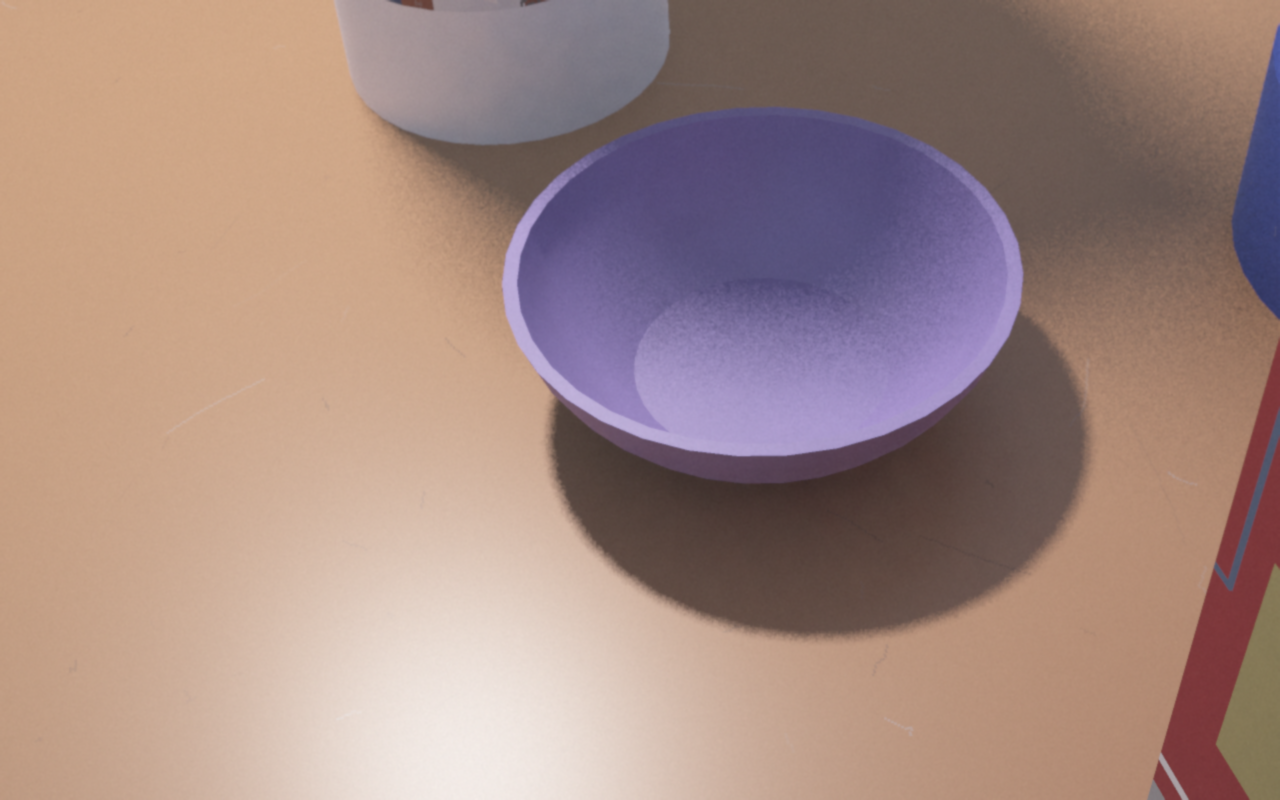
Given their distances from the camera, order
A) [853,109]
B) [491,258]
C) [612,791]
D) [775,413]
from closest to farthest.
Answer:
[612,791], [775,413], [491,258], [853,109]

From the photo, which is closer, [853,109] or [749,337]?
[749,337]

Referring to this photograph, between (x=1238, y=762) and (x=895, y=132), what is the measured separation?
0.20 m

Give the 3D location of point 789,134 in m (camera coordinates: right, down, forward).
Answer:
(0.034, -0.060, 0.393)

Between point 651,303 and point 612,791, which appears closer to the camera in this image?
point 612,791

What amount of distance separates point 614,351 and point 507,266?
3.3 centimetres

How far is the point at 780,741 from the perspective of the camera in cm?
31.7

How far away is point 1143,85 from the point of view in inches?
17.53

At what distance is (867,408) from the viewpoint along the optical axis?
1.205 feet

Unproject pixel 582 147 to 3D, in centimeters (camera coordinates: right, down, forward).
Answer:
(-1.5, -6.4, 44.2)

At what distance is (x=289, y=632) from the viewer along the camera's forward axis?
13.42 inches

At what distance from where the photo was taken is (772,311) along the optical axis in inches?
15.34

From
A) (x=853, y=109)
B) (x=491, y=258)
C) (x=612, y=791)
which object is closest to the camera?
(x=612, y=791)

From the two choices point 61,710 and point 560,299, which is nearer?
point 61,710

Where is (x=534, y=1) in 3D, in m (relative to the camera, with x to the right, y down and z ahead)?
(-0.025, -0.096, 0.416)

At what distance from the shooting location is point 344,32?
0.45 m

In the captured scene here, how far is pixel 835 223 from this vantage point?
0.40 m

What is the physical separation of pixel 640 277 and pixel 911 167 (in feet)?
0.21

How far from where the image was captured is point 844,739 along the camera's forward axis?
31.6 cm

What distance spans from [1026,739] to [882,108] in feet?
0.62

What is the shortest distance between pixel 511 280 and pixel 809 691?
0.10 metres

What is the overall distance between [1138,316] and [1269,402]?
8.02 inches

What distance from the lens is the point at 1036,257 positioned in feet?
1.32
